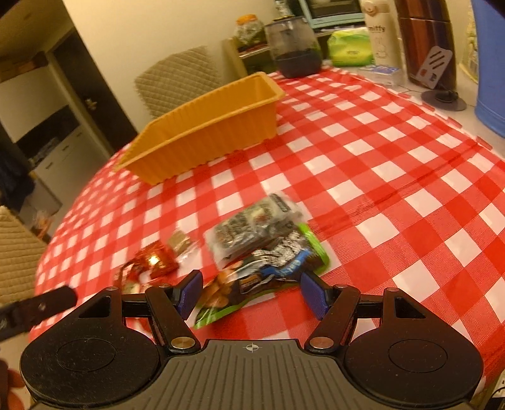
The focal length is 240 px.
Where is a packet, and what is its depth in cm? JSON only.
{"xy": [269, 218], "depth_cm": 19.0}
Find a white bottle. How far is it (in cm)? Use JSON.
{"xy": [390, 50], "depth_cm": 33.9}
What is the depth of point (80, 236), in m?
0.364
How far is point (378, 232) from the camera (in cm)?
17.0
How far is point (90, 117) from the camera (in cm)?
244.5
